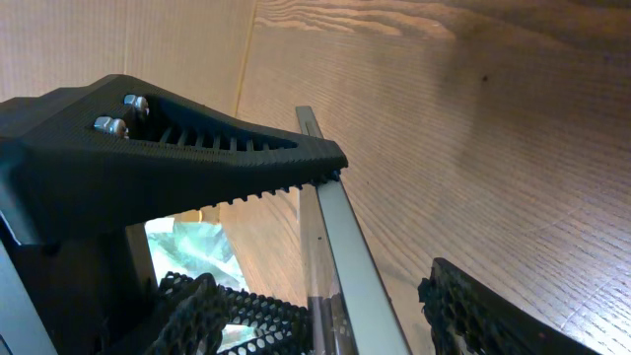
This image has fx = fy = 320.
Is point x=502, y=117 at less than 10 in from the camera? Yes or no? Yes.
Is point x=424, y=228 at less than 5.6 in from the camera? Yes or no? No.
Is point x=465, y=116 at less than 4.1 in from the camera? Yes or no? No.
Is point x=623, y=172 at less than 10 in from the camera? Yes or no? Yes.
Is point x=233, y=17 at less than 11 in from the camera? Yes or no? No.
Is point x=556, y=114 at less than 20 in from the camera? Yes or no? Yes.
